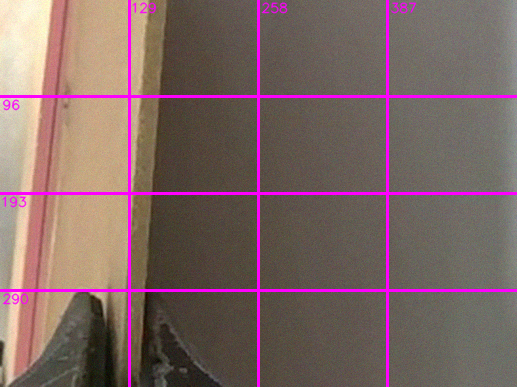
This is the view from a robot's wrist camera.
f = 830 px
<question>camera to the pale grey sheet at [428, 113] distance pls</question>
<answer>0.233 metres</answer>
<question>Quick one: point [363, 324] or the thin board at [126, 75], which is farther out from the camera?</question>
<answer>Point [363, 324]</answer>
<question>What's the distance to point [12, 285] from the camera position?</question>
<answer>0.413 metres</answer>
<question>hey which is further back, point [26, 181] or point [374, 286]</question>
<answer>Point [26, 181]</answer>
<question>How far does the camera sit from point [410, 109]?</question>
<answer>0.238 metres</answer>
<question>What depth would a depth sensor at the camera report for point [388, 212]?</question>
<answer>0.240 metres</answer>
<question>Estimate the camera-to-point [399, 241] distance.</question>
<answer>0.235 metres</answer>
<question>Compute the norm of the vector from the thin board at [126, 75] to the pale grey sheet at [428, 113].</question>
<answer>0.121 metres</answer>
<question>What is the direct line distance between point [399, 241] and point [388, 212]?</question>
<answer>0.009 metres</answer>
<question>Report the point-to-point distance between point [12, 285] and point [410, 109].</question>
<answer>0.253 metres</answer>
